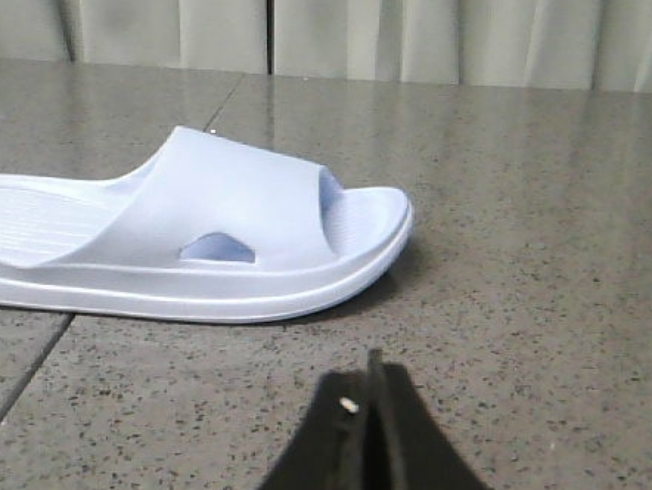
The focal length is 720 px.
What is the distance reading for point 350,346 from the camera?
0.298 metres

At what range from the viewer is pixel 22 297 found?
31.1cm

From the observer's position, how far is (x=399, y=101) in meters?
0.661

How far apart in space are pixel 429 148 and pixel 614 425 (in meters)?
0.314

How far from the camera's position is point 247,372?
280 millimetres

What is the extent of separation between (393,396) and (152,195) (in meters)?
0.224

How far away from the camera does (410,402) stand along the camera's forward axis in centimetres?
9.9

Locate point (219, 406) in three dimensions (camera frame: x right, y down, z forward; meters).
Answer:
(-0.038, 0.057, 0.262)

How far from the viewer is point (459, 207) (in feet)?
1.432

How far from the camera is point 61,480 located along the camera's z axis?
22.8cm

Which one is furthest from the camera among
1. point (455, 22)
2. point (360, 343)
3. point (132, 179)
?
point (455, 22)

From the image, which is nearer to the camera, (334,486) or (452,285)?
(334,486)

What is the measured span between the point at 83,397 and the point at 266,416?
66mm

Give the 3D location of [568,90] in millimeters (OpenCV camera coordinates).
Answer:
(243, -154, 717)

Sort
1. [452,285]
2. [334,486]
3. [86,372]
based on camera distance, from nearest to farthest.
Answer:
[334,486], [86,372], [452,285]

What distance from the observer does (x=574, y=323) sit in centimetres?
31.9

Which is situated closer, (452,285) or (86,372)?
(86,372)

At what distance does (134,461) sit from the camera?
0.236 meters

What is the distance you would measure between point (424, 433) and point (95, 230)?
26.9 cm

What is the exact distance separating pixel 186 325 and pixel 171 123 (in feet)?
0.989

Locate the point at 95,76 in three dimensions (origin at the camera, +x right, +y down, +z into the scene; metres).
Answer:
(-0.219, -0.161, 0.698)

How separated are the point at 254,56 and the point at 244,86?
6.6 cm

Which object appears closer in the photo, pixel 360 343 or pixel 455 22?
pixel 360 343
